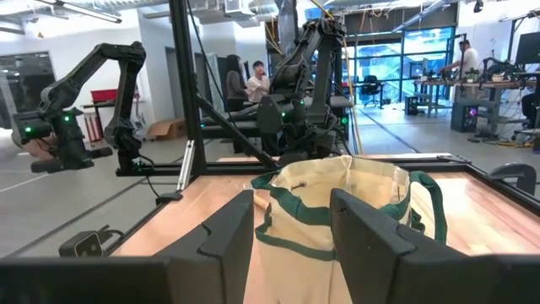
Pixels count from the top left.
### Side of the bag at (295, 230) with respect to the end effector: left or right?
right

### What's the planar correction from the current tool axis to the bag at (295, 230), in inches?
right by 0.6, then down by 4.0

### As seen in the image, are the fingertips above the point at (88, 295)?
yes

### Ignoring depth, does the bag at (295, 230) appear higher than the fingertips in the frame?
no

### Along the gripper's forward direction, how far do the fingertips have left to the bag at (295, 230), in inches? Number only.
4.6

